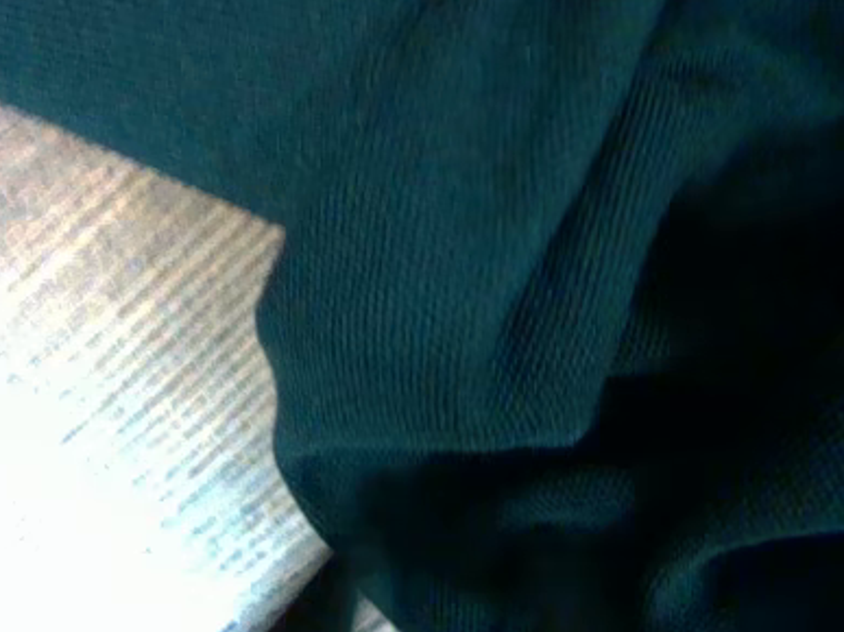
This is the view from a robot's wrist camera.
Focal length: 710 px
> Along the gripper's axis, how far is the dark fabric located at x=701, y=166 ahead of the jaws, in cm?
1.9cm
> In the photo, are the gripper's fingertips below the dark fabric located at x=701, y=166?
yes
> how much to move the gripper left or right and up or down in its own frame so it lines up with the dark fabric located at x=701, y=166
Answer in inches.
1.3in right, 1.9in up
